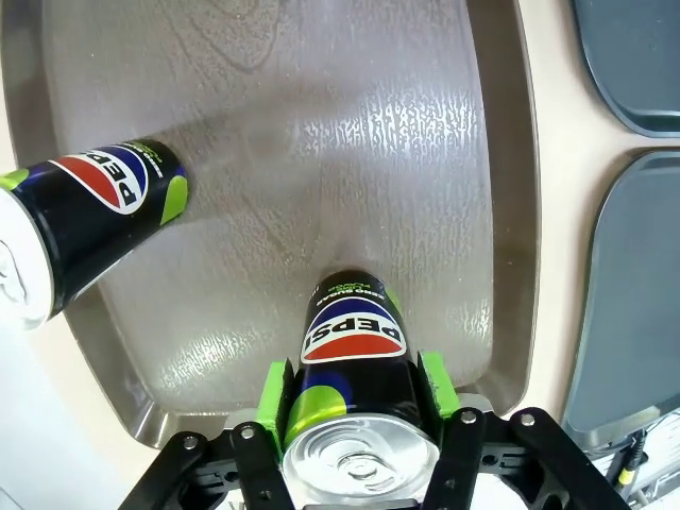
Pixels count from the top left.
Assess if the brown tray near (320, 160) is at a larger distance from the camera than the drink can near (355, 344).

Yep.

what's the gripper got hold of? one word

can

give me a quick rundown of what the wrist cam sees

Two dark Pepsi cans with lime green accents are in view, one between the green-padded gripper fingers and the other at the left edge. Behind them is a large shiny metal tray, and there are parts of two blue-grey trays on the right.

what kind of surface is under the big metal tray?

a pale cream tabletop

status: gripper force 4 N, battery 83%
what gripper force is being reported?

The gripper force is reported as 4 N.

